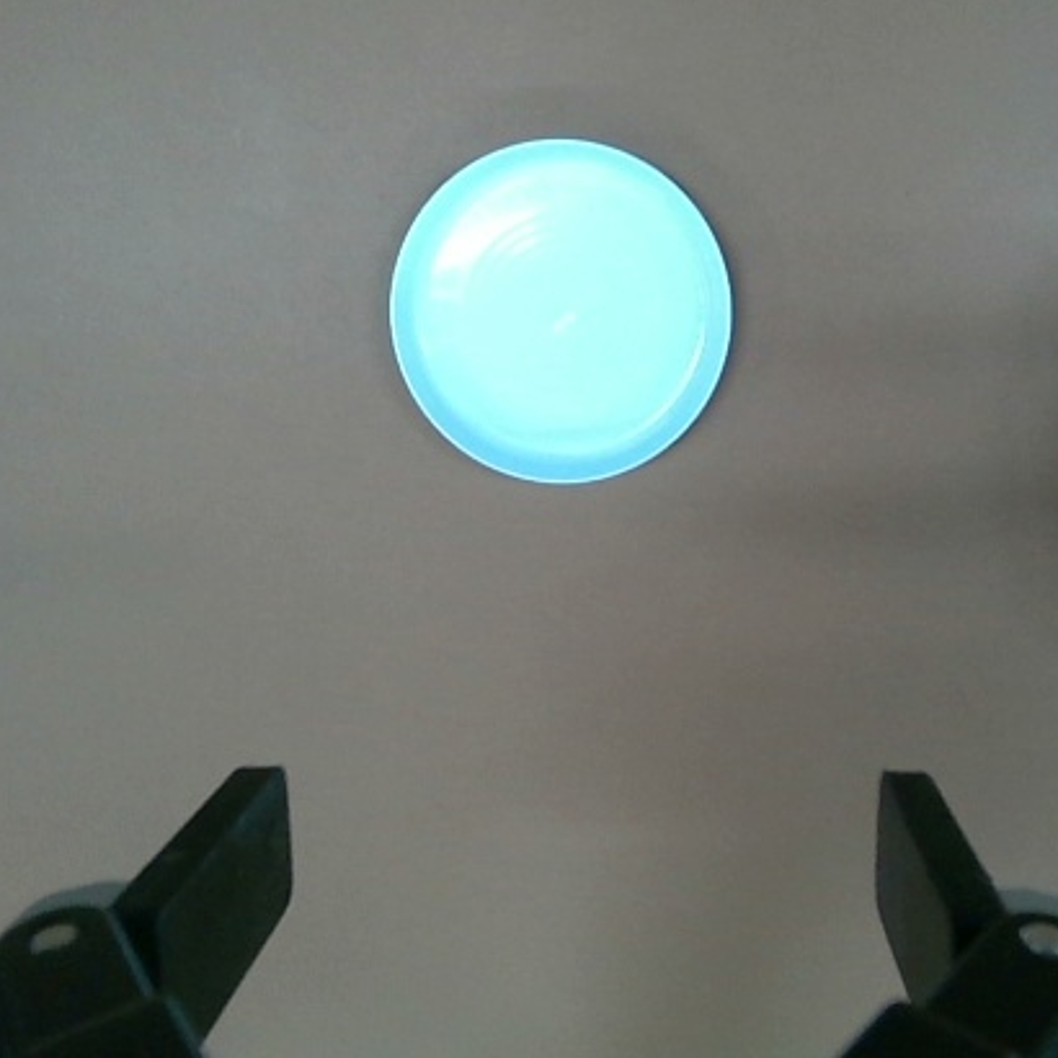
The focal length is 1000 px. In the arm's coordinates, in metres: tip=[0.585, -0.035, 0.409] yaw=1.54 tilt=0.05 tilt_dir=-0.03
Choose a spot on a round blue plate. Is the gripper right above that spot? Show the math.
Round blue plate: at (561, 285)
Spot straight below the gripper: (628, 462)
Offset right in the picture ≈ -0.035 m
Offset up in the picture ≈ 0.098 m
Picture right, in the arm's axes = (cos(yaw), sin(yaw)) = (cos(1.54), sin(1.54)) = (0.031, 1.000)
Picture up, in the arm's axes = (-sin(yaw), cos(yaw)) = (-1.000, 0.031)
Move = offset right × picture right + offset up × picture up = -0.035 × (0.031, 1.000) + 0.098 × (-1.000, 0.031) = (-0.099, -0.032) m
Goal = tip + move = (0.585, -0.035) + (-0.099, -0.032) = (0.486, -0.067) m
Length of the move = √((-0.099)² + (-0.032)²) = 0.104 m
Lined up (within 0.02 m)? 0.104 ≥ 0.02, so no
